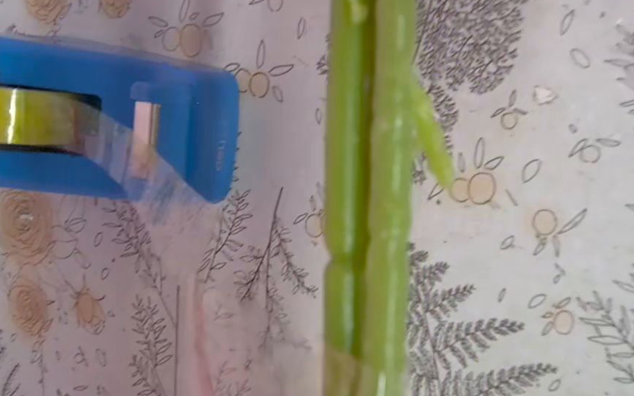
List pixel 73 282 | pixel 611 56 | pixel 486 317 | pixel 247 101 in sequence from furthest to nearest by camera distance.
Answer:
pixel 73 282 → pixel 247 101 → pixel 486 317 → pixel 611 56

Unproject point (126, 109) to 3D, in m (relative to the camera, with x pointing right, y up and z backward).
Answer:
(-0.067, 0.030, -0.180)

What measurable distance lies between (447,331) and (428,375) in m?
0.02

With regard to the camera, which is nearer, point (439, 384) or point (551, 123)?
point (551, 123)

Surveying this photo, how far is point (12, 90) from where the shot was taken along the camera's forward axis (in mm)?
175

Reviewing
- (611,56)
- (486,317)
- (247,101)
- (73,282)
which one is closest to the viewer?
(611,56)

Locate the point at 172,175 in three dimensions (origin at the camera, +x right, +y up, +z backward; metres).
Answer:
(-0.053, 0.009, -0.190)

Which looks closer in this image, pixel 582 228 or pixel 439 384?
pixel 582 228

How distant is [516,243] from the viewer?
170 millimetres

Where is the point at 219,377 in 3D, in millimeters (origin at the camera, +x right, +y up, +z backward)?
(-41, -72, -226)

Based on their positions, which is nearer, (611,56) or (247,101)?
(611,56)

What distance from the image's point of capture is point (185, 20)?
205mm

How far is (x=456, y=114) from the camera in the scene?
17.0 cm

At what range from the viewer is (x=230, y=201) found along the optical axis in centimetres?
21.1

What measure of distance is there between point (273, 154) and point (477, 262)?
0.09m

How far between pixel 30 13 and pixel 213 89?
0.367 feet

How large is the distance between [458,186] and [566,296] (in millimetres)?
51

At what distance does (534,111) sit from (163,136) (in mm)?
131

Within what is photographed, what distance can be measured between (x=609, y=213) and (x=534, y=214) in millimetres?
24

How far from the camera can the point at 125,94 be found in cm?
17.9

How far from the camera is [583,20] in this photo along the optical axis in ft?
0.49

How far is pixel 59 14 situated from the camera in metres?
0.23

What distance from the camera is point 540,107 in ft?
0.52
